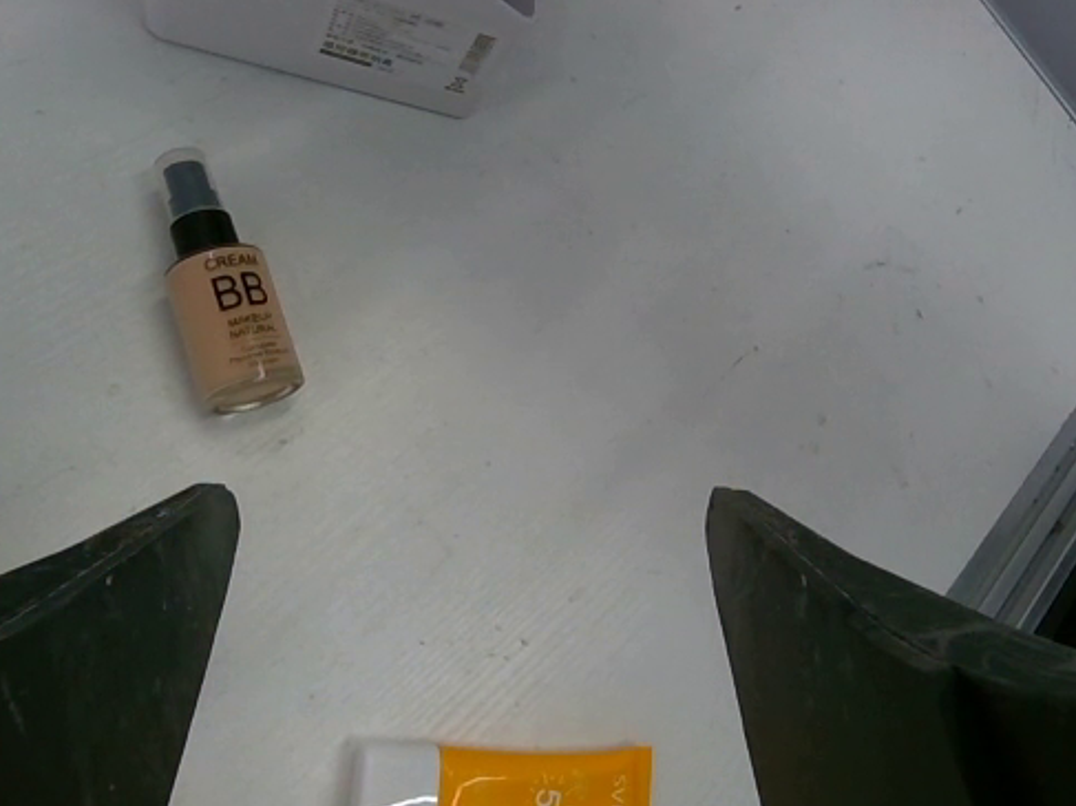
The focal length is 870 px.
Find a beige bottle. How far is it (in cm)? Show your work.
Position in the image: (233, 325)
Edges: (170, 293), (265, 263)
Apparent size = √((265 − 170)² + (293 − 263)²) = 100 px
Real size ≈ 3.4 cm
Depth = focal length × real size ÷ apparent size = 870 × 3.4 ÷ 100 = 29.6 cm
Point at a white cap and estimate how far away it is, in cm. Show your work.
Position in the image: (394, 771)
Edges: (351, 791), (437, 799)
Apparent size = √((437 − 351)² + (799 − 791)²) = 86 px
Real size ≈ 2.9 cm
Depth = focal length × real size ÷ apparent size = 870 × 2.9 ÷ 86 = 29.3 cm
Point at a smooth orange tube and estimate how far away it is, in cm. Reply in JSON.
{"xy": [546, 804], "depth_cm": 30.9}
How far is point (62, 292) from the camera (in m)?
0.31
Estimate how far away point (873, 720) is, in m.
0.08
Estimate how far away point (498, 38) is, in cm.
33.7
